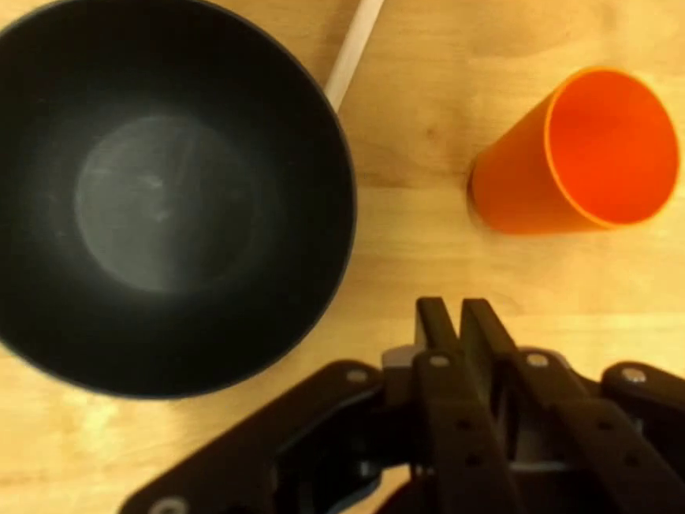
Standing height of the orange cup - 10 cm.
